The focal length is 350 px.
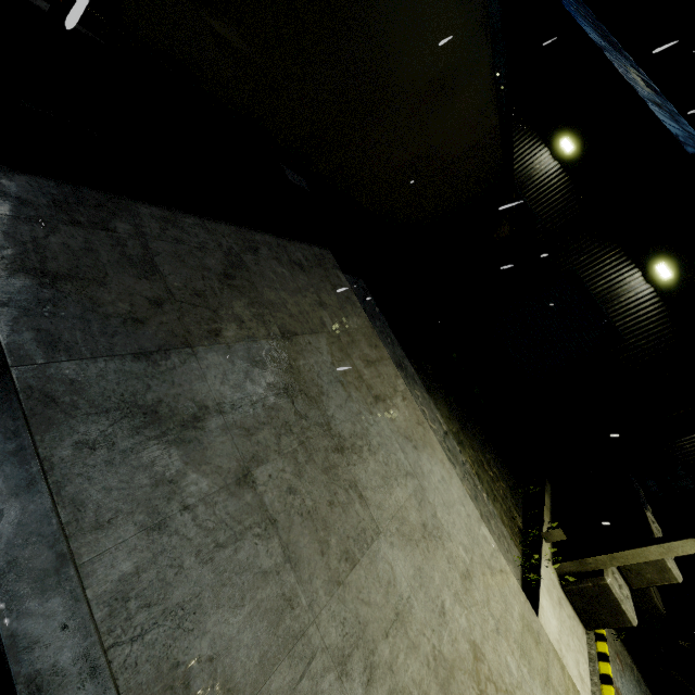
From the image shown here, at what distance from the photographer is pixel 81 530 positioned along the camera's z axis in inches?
78.9

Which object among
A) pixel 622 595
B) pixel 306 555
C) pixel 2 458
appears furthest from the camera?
pixel 622 595

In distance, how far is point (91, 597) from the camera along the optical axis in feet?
6.21

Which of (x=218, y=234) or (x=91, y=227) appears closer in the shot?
(x=91, y=227)

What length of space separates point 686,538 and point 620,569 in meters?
1.77

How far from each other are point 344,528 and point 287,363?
1865 mm

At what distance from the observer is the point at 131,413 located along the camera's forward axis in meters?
2.53

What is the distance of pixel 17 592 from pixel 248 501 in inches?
55.2

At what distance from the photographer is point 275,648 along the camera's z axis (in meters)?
2.44

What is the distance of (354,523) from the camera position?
11.8 ft

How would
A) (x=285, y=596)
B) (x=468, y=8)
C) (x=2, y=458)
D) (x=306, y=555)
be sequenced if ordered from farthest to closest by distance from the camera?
(x=468, y=8) → (x=306, y=555) → (x=285, y=596) → (x=2, y=458)

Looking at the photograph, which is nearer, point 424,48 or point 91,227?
point 91,227

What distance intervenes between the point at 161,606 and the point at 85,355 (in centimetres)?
173

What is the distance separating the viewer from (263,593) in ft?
8.43

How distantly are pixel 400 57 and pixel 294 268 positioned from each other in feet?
9.37

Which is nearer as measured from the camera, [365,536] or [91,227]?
[91,227]

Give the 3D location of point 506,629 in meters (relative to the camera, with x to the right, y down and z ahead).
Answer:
(2.13, 3.78, 4.66)

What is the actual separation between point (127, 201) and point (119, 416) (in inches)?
91.7

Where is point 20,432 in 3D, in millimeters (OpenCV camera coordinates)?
(-1884, 491, 2000)

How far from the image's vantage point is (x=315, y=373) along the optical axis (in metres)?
4.40

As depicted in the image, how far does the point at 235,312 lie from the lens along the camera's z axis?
3.88m

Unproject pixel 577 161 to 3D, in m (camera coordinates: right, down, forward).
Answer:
(7.58, -6.15, 11.47)

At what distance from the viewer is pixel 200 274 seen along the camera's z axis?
377cm
